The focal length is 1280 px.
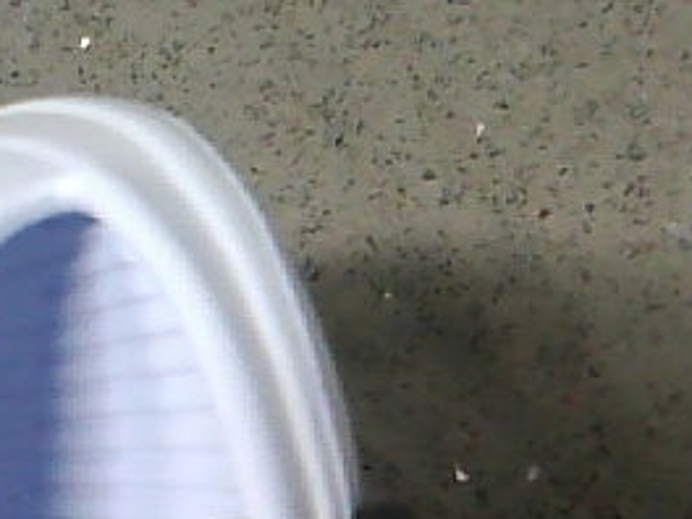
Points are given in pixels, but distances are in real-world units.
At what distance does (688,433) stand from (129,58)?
19.4cm

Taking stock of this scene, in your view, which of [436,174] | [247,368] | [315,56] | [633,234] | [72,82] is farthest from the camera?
[72,82]

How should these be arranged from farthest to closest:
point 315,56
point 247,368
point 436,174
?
point 315,56
point 436,174
point 247,368

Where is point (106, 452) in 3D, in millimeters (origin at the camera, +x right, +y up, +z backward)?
(-28, -22, -149)

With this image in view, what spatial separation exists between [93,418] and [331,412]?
0.039 m

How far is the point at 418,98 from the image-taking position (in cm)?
32.7

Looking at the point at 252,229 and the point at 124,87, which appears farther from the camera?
the point at 124,87

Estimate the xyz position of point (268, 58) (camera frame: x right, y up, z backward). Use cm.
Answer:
(-2.1, 5.5, -35.1)

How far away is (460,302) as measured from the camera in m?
0.297

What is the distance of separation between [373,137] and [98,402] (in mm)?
187

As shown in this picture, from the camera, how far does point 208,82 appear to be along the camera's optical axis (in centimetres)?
35.5

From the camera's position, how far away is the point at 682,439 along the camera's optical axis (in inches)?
10.42

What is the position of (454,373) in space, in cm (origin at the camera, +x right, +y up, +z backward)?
(2.5, -2.6, -29.0)

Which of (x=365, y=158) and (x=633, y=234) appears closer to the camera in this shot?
(x=633, y=234)

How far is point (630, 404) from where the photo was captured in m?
0.272

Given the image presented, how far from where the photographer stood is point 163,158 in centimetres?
14.1

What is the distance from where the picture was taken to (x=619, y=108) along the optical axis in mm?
304

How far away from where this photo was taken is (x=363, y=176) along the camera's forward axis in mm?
322

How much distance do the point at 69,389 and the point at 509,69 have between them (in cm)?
19.5

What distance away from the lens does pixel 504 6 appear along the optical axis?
1.079 feet

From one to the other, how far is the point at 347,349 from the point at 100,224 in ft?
0.543

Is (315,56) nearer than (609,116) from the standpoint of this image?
No
